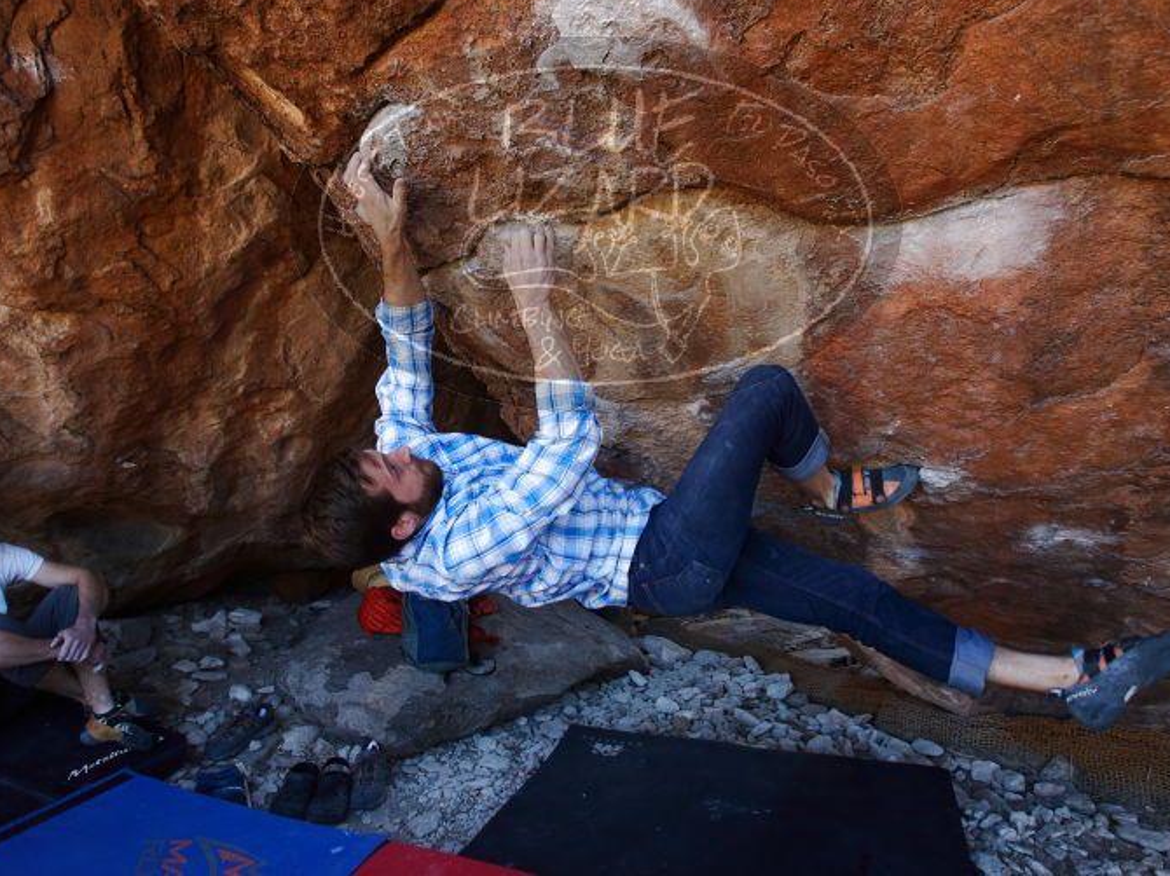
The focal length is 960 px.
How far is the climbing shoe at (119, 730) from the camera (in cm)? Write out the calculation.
Opposite edges: (81, 730), (158, 739)
Actual size parallel to the image plane ≈ 23.7 cm
Size in pixels = √((158 - 81)² + (739 - 730)²) = 78 px
Depth = focal length × actual size / size in pixels = 960 × 23.7 / 78 = 291.7 cm
